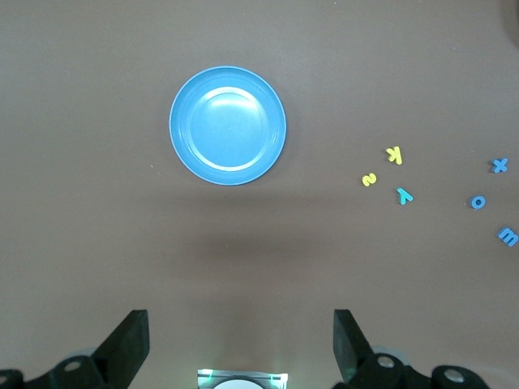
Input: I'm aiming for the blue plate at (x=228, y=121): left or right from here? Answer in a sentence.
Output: To center on the blue plate at (x=228, y=121), the arm must translate left.
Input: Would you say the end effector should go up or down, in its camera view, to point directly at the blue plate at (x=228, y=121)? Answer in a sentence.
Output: Judging by the wrist camera, the tool tip reaches alignment with the blue plate at (x=228, y=121) by moving up.
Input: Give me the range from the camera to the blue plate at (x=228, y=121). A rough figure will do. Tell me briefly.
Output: The blue plate at (x=228, y=121) sits 549 mm from the camera.
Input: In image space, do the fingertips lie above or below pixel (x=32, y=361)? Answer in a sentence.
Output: The fingertips appear above pixel (x=32, y=361) in the image.
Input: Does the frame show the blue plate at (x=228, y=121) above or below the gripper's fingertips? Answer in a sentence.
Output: In the frame, the blue plate at (x=228, y=121) is above the gripper's fingertips.
